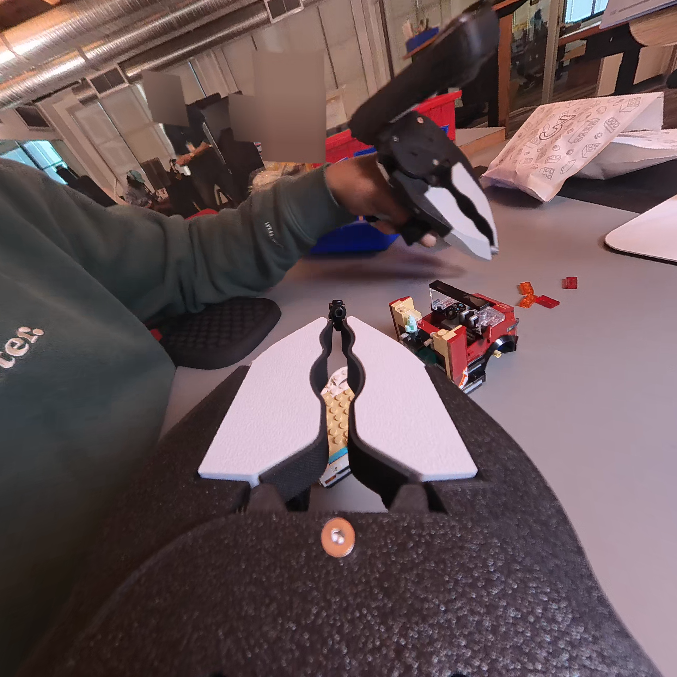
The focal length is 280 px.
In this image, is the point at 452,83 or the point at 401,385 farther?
the point at 452,83

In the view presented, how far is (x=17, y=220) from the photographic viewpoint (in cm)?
24.9

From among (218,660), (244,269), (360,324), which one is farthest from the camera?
(244,269)

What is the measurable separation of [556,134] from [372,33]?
268.06 inches

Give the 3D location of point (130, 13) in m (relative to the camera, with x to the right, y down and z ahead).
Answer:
(-2.850, -4.453, 3.888)

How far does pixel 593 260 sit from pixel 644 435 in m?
0.19

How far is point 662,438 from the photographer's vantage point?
14.8cm

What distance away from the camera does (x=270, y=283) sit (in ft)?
1.29

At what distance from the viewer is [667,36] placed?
0.22 m

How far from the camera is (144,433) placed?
272mm

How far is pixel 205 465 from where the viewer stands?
6.5cm

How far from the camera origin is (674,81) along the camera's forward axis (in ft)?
5.06

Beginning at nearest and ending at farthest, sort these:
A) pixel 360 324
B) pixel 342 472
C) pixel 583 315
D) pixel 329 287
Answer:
pixel 360 324 < pixel 342 472 < pixel 583 315 < pixel 329 287

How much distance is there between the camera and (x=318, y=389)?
0.329 ft

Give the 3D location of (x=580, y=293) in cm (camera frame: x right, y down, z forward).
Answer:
(20.7, -3.8, 24.2)

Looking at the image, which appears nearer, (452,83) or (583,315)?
(452,83)

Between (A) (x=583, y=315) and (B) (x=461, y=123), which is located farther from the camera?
(B) (x=461, y=123)

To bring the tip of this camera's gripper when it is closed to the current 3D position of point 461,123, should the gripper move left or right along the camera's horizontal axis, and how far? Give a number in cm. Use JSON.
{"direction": "right", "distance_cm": 136.1}

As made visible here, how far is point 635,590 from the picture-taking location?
113 mm

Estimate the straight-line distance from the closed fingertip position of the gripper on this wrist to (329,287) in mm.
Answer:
264

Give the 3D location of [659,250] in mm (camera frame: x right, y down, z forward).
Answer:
(279, -77, 247)

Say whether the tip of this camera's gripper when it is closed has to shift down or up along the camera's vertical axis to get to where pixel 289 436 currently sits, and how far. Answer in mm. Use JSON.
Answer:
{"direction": "down", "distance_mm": 33}

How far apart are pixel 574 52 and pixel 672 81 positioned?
400.6 cm

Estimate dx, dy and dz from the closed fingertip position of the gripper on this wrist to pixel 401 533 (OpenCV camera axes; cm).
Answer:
(1.1, 4.3, -9.4)

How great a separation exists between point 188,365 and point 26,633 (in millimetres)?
235

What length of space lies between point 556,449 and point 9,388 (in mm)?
347

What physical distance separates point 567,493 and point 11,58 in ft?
22.89
